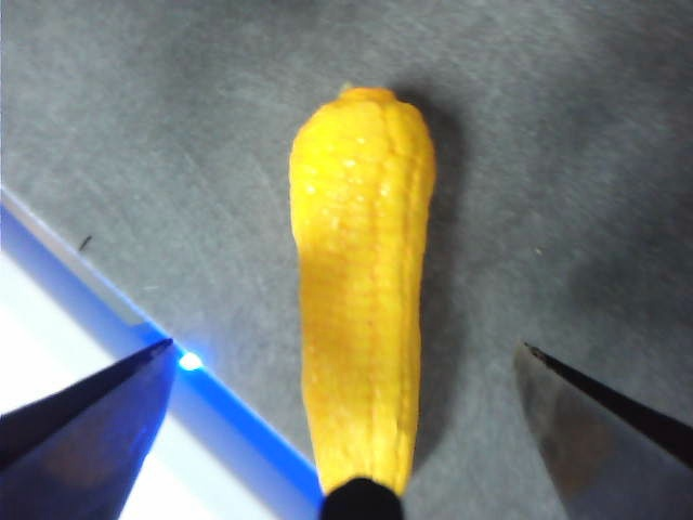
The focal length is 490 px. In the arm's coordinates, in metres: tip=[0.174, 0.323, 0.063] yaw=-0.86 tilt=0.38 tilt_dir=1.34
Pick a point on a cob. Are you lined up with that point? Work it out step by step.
Cob: pixel (362, 283)
Going straight down, the gripper lands at: (368, 362)
Offset right in the image ≈ -0.002 m
Offset up in the image ≈ 0.023 m
Image right, in the arm's axes = (cos(yaw), sin(yaw)) = (cos(-0.86), sin(-0.86)) = (0.652, -0.758)
Image up, in the arm's axes = (-sin(yaw), cos(yaw)) = (0.758, 0.652)
Move = offset right * image right + offset up * image up = -0.002 * (0.652, -0.758) + 0.023 * (0.758, 0.652) = (0.016, 0.017) m
New position = tip + move = (0.174, 0.323) + (0.016, 0.017) = (0.190, 0.340) m
Length of the move = sqrt(0.016^2 + 0.017^2) = 0.023 m
Lined up (within 0.02 m)? 0.023 >= 0.02, so no
